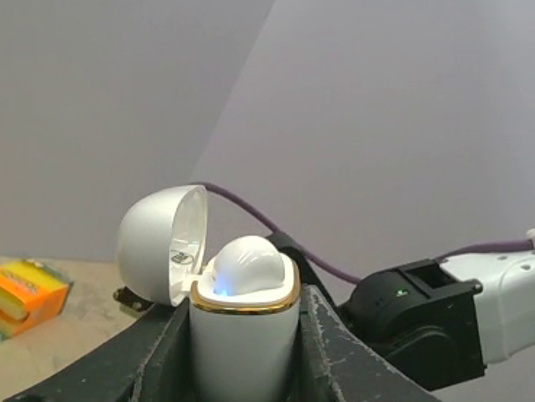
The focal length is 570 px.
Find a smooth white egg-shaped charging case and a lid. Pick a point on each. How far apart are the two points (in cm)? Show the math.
Smooth white egg-shaped charging case: at (245, 297), depth ≈ 11.1 cm
Lid: at (161, 233), depth ≈ 10.9 cm
Gap across the image ≈ 2.0 cm
Depth gap = 11.1 - 10.9 = 0.2 cm
Distance = sqrt(gap across the image^2 + depth gap^2) = sqrt(2.0^2 + 0.2^2) = 2.0 cm
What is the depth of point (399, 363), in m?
0.308
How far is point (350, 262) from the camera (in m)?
0.873
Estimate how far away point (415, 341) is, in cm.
30.8
